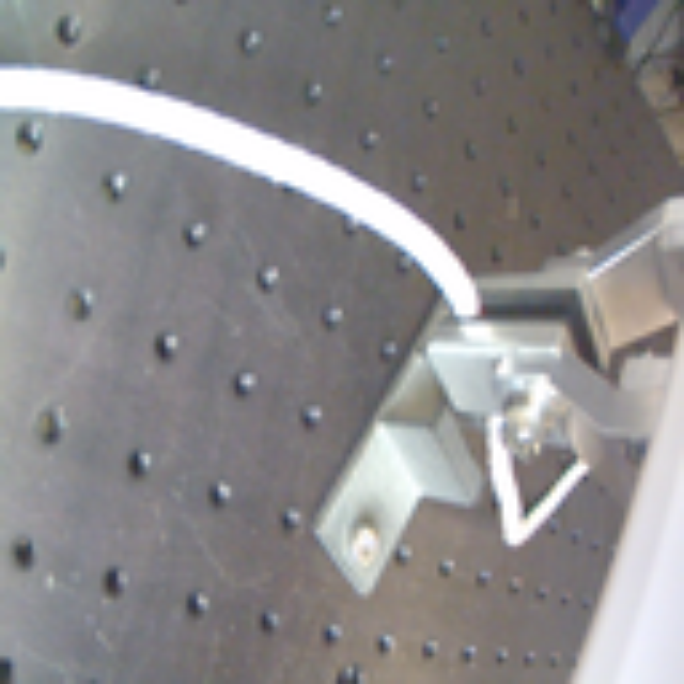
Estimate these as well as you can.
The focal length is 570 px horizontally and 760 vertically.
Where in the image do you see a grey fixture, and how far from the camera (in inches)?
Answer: [403, 478], 7.7 inches
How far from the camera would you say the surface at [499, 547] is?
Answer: The depth is 9.2 inches.
